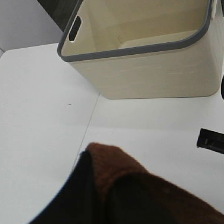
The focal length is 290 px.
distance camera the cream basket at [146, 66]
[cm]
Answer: Roughly 63.7 cm.
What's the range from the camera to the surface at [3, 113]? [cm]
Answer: It's about 107.1 cm away.
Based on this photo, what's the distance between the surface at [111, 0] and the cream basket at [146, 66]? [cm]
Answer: My estimate is 27.7 cm.
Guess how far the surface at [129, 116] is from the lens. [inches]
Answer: Close to 31.0 in.
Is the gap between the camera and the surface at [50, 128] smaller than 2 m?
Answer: yes
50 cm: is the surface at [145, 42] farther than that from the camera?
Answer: yes
